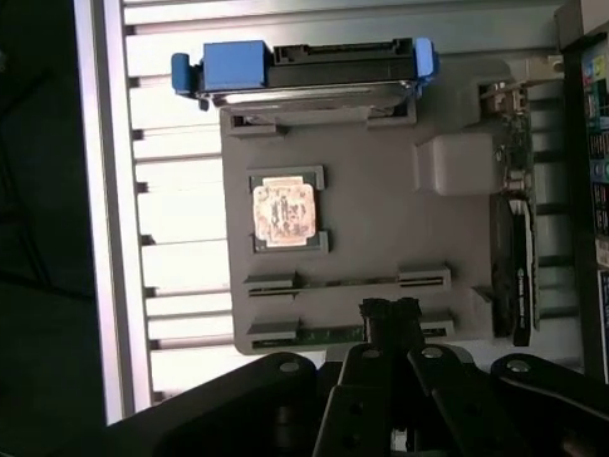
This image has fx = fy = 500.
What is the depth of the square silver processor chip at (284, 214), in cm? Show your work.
Real span ≈ 4.9 cm
Edge pixels: (282, 178), (286, 246)
Span in the image = √((286 − 282)² + (246 − 178)²) = 68 px
Distance from the camera = focal length × real span / span in the image = 500 × 4.9 / 68 = 36.0 cm
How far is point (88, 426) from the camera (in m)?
1.170
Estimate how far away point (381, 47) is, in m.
0.219
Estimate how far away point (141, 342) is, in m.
0.370
